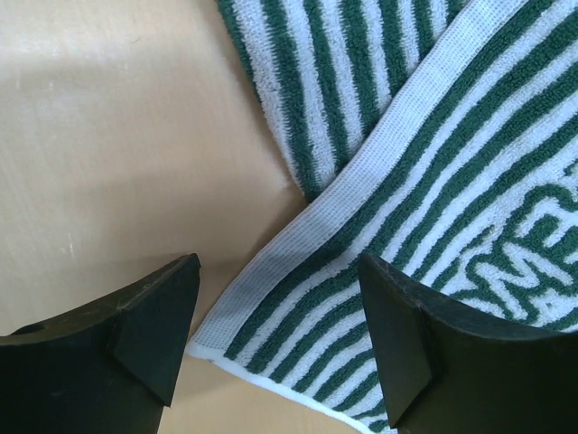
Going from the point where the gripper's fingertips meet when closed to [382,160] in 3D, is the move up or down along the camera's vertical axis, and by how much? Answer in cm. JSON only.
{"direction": "up", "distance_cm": 4.2}

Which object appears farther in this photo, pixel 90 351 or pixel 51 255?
pixel 51 255

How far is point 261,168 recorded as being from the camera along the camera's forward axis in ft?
0.482

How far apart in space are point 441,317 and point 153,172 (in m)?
0.109

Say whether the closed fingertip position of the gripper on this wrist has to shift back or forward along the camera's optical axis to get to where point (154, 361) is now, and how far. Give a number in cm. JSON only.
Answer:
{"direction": "back", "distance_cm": 4.5}

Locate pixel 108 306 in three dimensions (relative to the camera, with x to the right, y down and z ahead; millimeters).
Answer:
(-46, 21, 89)

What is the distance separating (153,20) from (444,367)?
133 millimetres

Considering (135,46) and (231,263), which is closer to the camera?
(135,46)

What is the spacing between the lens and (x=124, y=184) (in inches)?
5.15

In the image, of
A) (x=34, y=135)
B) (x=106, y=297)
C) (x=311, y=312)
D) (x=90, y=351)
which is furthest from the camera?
(x=311, y=312)

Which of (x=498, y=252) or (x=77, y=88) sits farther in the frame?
(x=498, y=252)

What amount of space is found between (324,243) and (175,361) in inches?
2.99

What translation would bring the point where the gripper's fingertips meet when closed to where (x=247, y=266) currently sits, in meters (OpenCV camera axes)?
(-0.013, 0.003, 0.007)

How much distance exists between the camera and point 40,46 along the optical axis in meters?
0.110

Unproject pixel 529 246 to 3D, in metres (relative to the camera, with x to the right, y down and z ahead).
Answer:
(0.118, 0.012, 0.174)

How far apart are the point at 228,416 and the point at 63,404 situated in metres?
0.135

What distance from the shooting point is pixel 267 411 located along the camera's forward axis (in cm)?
19.1

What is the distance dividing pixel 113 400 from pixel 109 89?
0.097 metres

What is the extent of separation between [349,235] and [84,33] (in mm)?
123

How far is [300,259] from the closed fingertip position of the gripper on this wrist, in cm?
1.4

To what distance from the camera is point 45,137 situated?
0.387 ft

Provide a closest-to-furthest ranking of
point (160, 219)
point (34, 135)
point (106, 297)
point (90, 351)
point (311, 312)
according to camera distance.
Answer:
1. point (90, 351)
2. point (106, 297)
3. point (34, 135)
4. point (160, 219)
5. point (311, 312)

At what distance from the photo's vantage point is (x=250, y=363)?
0.174m

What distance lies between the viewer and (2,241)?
0.403ft

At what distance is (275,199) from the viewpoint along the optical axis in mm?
153

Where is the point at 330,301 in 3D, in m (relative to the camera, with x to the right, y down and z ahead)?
(0.019, 0.039, 0.173)

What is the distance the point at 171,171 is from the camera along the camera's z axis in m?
0.135
